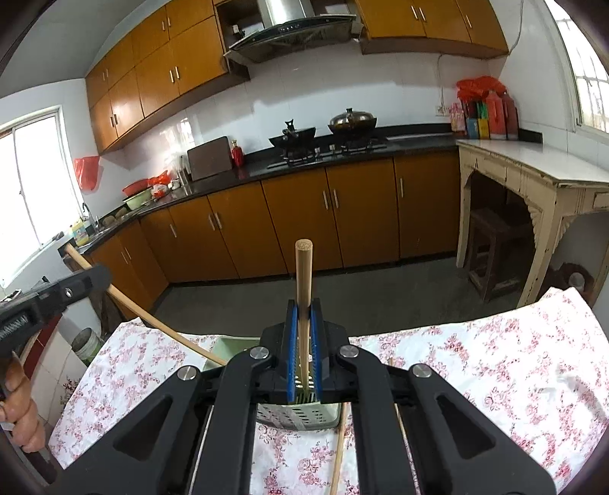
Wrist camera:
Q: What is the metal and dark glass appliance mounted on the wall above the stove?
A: A range hood
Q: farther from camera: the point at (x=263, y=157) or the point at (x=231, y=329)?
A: the point at (x=263, y=157)
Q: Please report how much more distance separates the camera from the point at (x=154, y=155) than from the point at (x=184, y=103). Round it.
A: 0.4 m
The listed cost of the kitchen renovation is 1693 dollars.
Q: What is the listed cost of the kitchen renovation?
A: 1693 dollars
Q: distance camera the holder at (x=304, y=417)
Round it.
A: 0.2 m
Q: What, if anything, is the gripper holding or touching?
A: The gripper is holding an upright wooden stick between its jaws.
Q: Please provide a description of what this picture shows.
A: A gripper works above a table with a floral covering and a perforated container, in a kitchen with wooden cabinets, a dark countertop, a stove and a range hood.
